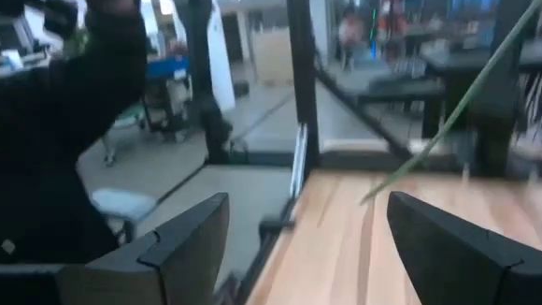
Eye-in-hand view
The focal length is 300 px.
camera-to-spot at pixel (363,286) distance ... 375 mm
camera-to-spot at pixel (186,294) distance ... 72 mm
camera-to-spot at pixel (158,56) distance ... 3476 mm
